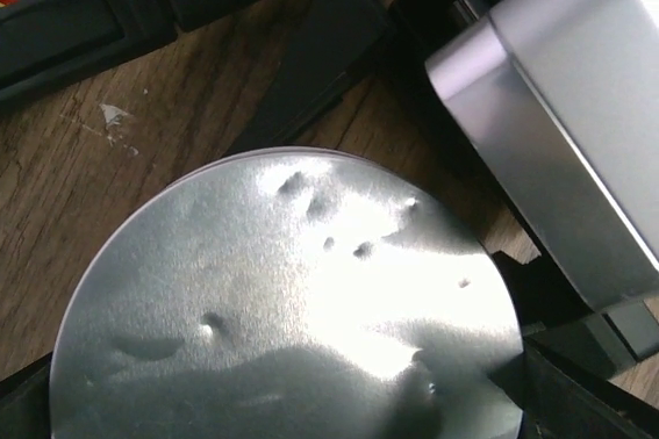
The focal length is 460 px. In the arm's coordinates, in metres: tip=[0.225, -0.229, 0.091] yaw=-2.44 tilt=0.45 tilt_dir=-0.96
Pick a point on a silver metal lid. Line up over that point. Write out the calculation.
Silver metal lid: pixel (293, 316)
Where the gripper would land: (294, 369)
Error right in the image: about -0.001 m
Error up in the image: about 0.016 m
Image right, in the arm's axes = (cos(yaw), sin(yaw)) = (cos(-2.44), sin(-2.44)) = (-0.764, -0.645)
Image up, in the arm's axes = (-sin(yaw), cos(yaw)) = (0.645, -0.764)
Move = error right * image right + error up * image up = -0.001 * (-0.764, -0.645) + 0.016 * (0.645, -0.764) = (0.011, -0.012) m
Goal = tip + move = (0.225, -0.229) + (0.011, -0.012) = (0.236, -0.241) m
Length of the move = sqrt(0.011^2 + (-0.012)^2) = 0.016 m
Lined up already (within 0.02 m)? 0.016 < 0.02, so yes
